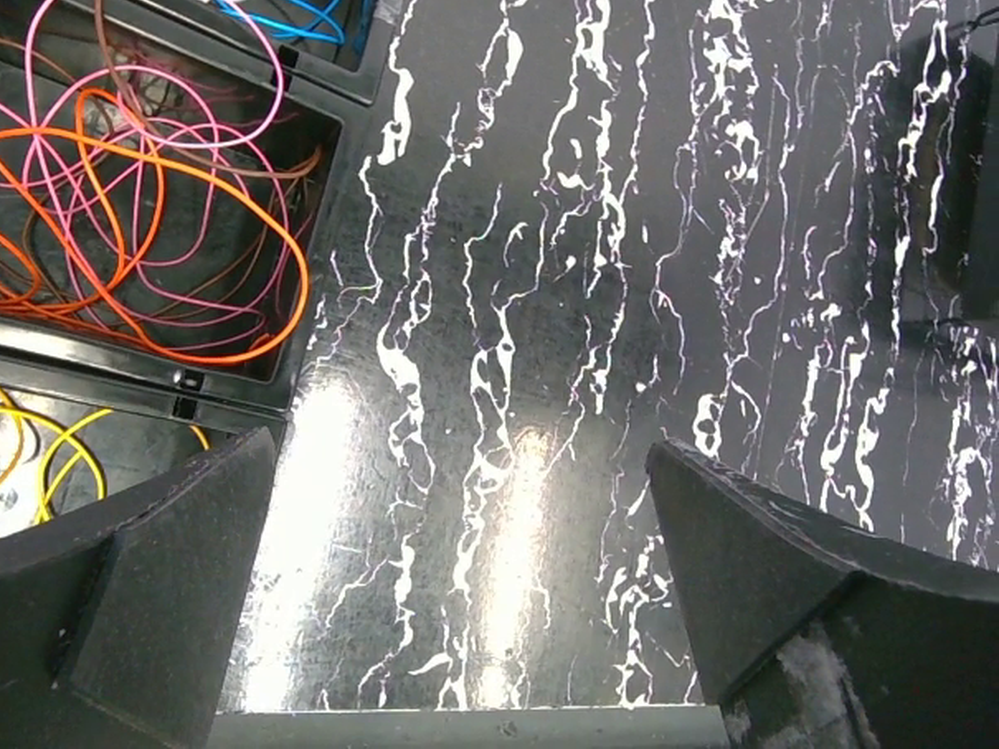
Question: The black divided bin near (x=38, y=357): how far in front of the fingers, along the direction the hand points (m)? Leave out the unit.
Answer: 0.044

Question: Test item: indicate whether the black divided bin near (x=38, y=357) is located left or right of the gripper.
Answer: left

